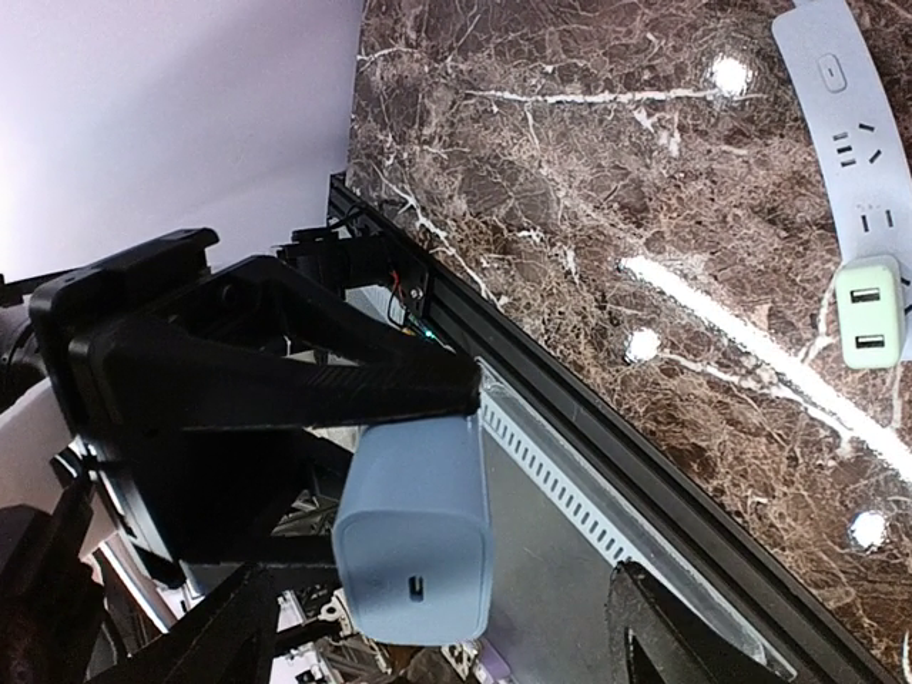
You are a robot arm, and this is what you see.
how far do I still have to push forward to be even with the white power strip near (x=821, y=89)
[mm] 132 mm
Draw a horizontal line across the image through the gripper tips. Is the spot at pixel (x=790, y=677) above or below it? below
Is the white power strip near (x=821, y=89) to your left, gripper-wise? no
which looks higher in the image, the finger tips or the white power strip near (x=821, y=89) the white power strip near (x=821, y=89)
